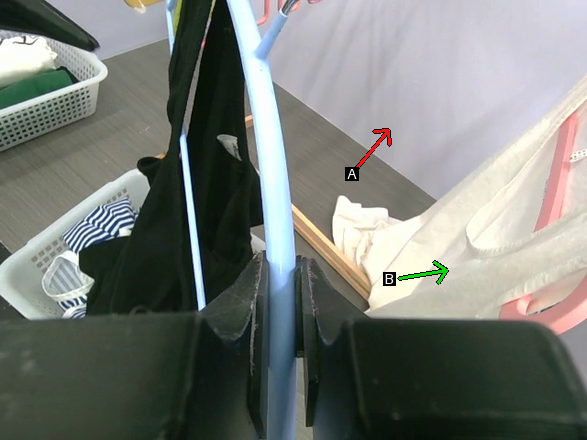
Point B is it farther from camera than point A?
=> nope
